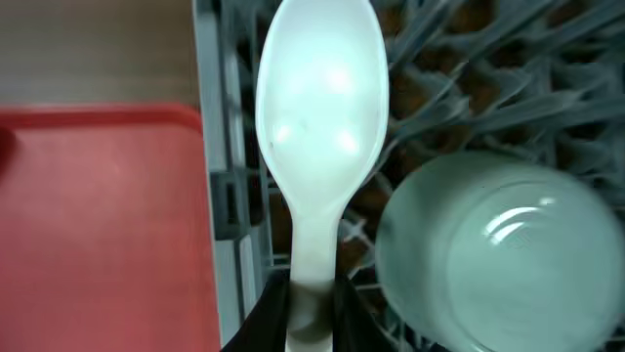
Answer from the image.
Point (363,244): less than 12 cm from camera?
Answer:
nope
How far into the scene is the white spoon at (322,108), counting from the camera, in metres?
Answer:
0.089
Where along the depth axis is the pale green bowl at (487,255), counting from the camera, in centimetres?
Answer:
14.9
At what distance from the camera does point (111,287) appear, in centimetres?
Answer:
23.3
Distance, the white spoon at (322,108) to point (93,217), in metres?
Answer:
0.225
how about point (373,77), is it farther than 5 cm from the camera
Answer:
yep
